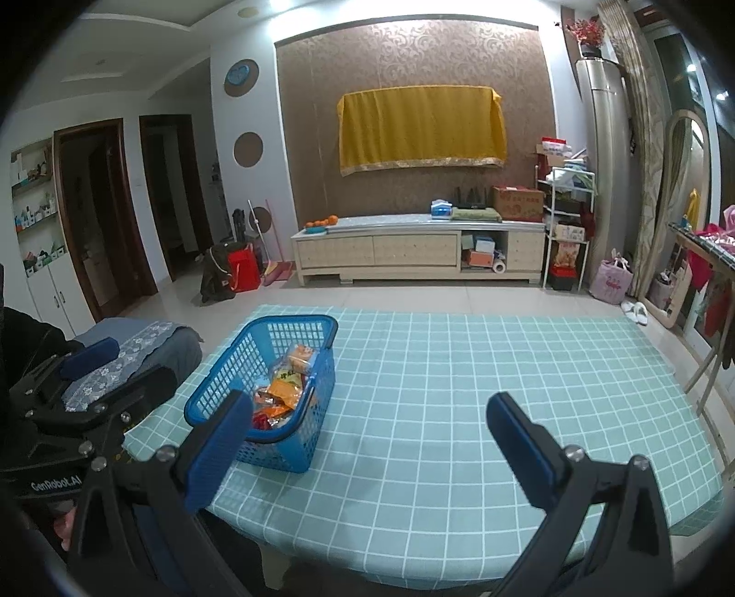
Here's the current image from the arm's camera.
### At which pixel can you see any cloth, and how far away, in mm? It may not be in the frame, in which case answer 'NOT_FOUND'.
<483, 391>, 457 mm

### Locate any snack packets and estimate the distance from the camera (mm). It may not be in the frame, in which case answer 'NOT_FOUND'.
<285, 391>, 396 mm

